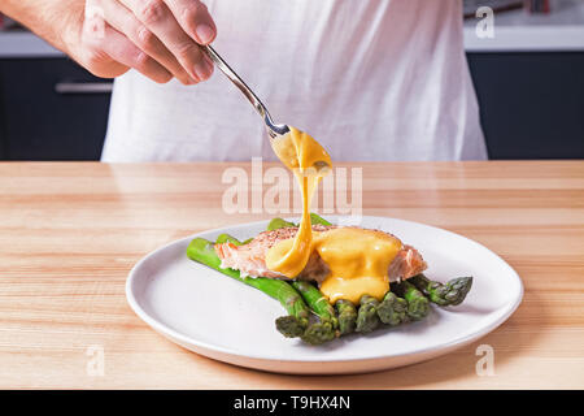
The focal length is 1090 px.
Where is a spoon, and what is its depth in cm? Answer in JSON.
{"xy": [248, 94], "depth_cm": 78.4}
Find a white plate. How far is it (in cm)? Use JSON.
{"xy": [255, 313], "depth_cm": 71.8}
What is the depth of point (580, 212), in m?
0.910
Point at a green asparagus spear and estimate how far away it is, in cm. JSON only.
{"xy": [260, 284], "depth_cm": 75.4}
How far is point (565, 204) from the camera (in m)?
0.926
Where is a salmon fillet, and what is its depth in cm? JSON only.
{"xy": [316, 264], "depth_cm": 74.0}
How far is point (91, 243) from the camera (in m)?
0.851
